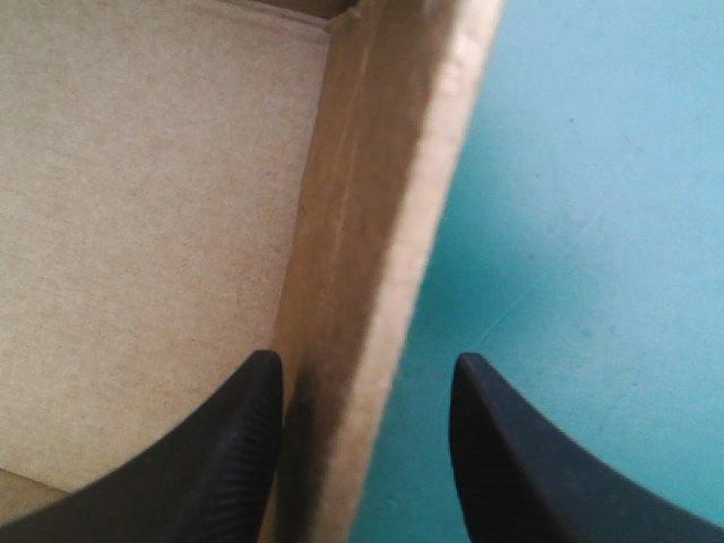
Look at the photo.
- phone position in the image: can't see any phone
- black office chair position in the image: no black office chair in this image
